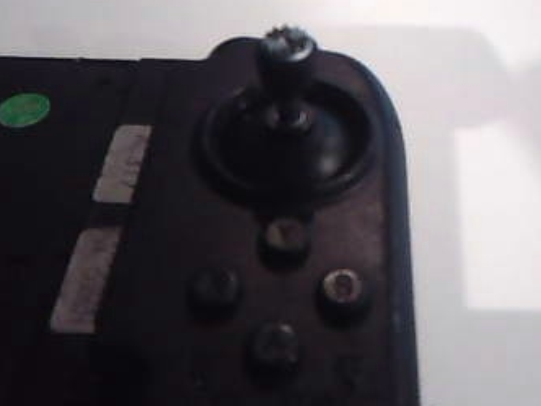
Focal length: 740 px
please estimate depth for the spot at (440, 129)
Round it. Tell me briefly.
From where the picture was taken, the spot at (440, 129) is about 18 cm away.
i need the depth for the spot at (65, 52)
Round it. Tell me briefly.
The estimated depth of the spot at (65, 52) from the camera is 20 cm.
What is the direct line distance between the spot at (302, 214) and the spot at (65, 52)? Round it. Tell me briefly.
As the crow flies, the spot at (302, 214) to the spot at (65, 52) is 11 cm.
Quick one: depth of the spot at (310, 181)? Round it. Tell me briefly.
The estimated depth of the spot at (310, 181) from the camera is 12 cm.
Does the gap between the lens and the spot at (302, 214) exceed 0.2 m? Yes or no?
No
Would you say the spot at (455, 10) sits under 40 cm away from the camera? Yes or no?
Yes
